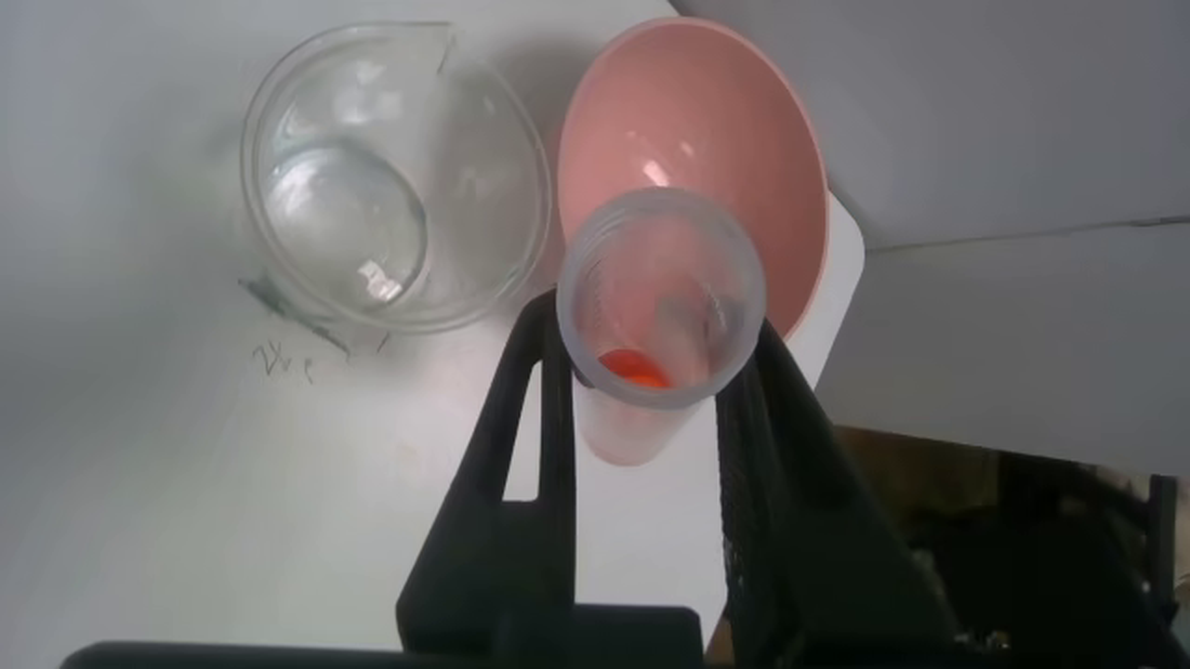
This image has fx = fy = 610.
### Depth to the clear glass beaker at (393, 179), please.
253 millimetres

